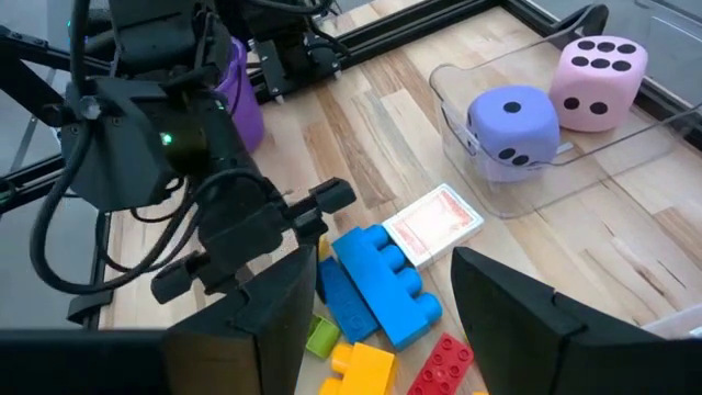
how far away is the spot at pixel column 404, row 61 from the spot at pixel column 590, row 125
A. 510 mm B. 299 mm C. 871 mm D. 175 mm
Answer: B
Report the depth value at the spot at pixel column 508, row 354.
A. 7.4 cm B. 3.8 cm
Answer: A
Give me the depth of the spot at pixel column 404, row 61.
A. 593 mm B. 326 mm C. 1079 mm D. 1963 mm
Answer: A
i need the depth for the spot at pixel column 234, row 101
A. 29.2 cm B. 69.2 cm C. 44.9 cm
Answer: C
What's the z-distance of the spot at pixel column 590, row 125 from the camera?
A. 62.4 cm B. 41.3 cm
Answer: B
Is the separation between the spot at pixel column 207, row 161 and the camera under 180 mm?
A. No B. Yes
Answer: A
